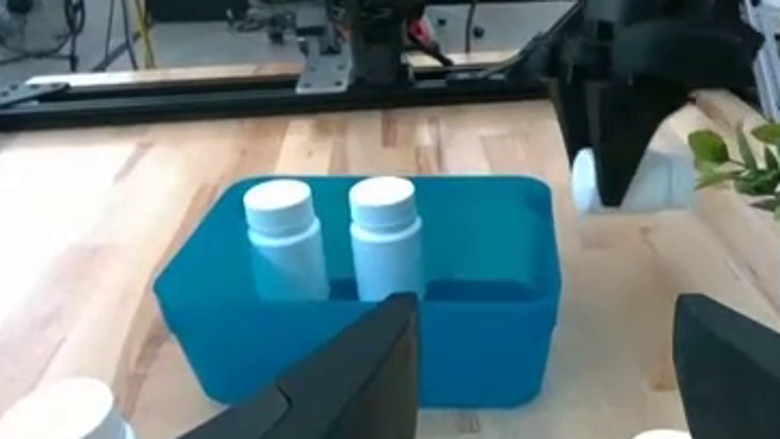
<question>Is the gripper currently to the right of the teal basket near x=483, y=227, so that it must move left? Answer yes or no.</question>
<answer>Yes.</answer>
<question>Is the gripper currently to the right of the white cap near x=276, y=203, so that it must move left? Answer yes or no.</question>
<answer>Yes.</answer>
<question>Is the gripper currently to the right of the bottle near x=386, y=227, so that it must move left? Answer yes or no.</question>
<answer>Yes.</answer>
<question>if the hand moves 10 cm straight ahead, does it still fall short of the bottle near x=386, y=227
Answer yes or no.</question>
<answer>Yes.</answer>
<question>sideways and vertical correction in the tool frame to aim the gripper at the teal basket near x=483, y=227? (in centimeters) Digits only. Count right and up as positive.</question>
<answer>-1.3, -10.0</answer>
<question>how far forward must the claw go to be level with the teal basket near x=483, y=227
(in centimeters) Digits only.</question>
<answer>28.9</answer>
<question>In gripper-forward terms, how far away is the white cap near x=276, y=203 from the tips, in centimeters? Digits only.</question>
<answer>25.1</answer>
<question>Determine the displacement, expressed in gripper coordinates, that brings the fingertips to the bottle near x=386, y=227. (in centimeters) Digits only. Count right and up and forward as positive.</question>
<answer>-6.4, -8.5, 25.1</answer>
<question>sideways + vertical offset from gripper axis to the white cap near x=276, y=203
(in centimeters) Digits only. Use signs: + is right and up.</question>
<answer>-12.2, -7.1</answer>
